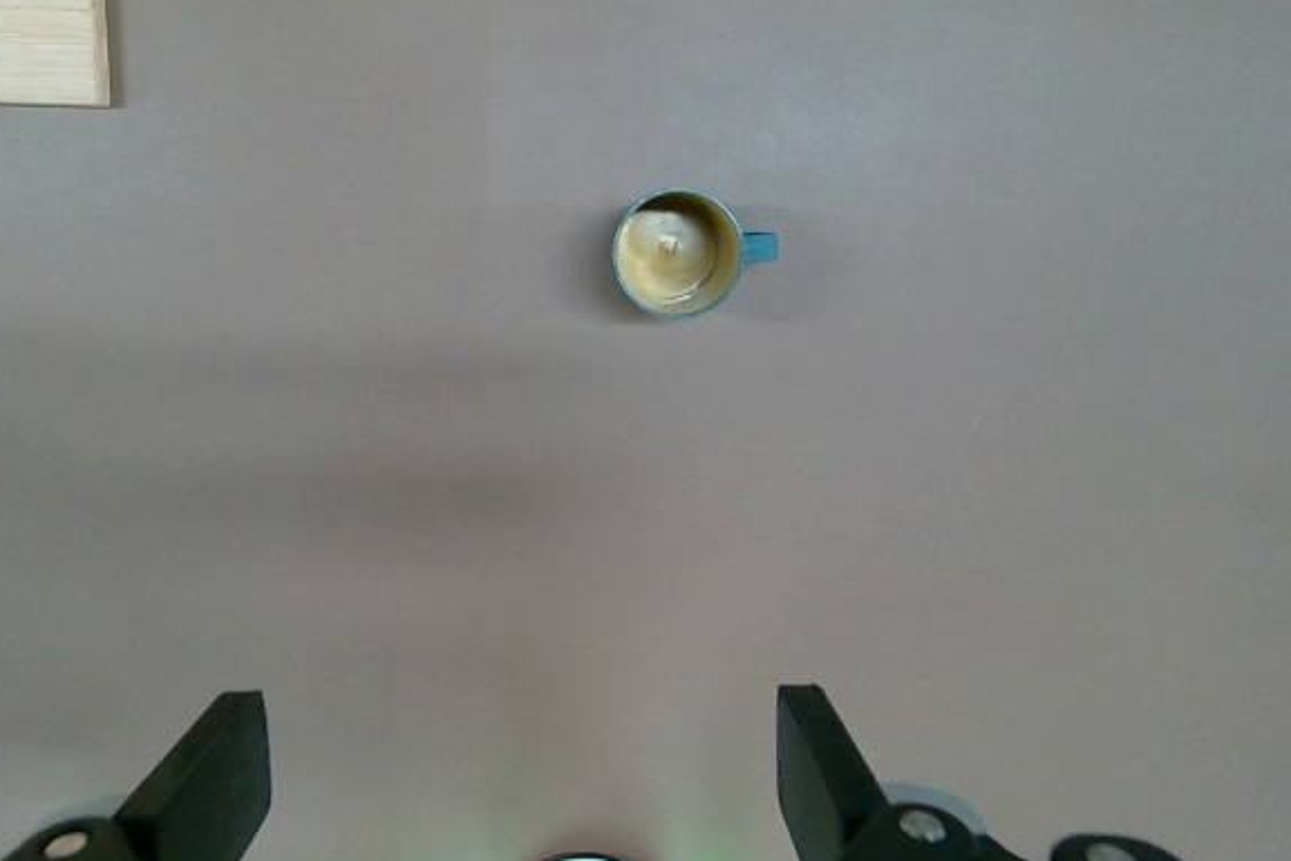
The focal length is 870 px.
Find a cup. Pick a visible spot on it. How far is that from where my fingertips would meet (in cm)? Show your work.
Where the fingertips would meet: at (523, 703), depth ~ 16.4 cm
Cup: at (681, 251), depth ~ 63.2 cm
Forward = object depth - fingertip depth = 63.2 - 16.4 = 46.8 cm
Right of the fingertips ~ 8.4 cm
Down from the fingertips ~ -15.9 cm
Straight-line distance = sqrt(forward**2 + right**2 + down**2) = sqrt(46.8**2 + 8.4**2 + (-15.9)**2) = 50.1 cm
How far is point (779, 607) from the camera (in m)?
0.682
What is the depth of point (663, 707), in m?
0.704
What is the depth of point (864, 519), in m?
0.665
